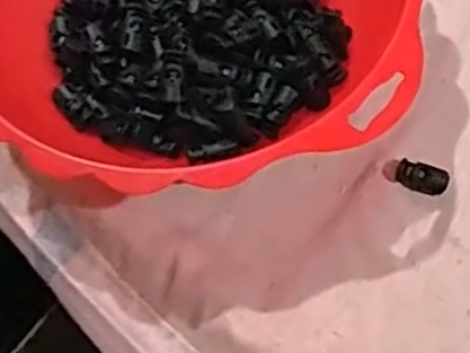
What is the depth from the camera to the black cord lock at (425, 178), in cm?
42.0
